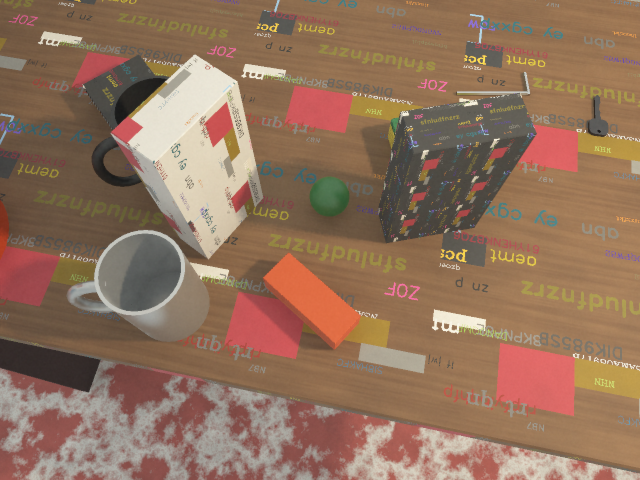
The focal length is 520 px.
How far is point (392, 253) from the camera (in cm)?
51.7
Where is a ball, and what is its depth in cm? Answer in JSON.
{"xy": [329, 196], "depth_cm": 50.0}
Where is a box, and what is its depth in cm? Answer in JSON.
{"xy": [194, 154], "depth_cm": 38.2}
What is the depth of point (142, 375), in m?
1.363
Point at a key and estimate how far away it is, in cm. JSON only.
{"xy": [597, 121], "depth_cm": 57.3}
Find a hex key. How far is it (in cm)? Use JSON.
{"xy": [499, 92], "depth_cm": 58.8}
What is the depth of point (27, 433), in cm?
130.9
